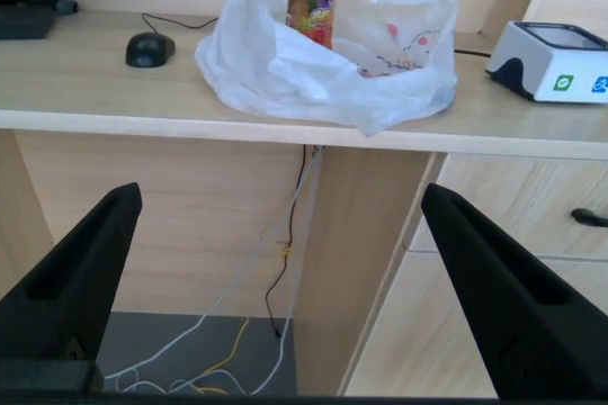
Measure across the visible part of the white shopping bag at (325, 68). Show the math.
Real size ≈ 28.3 cm
Edges: (199, 68), (454, 68)
Apparent size = 454 - 199 = 255 px
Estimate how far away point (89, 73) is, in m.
0.438
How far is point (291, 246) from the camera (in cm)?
109.4
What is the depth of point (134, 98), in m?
0.381
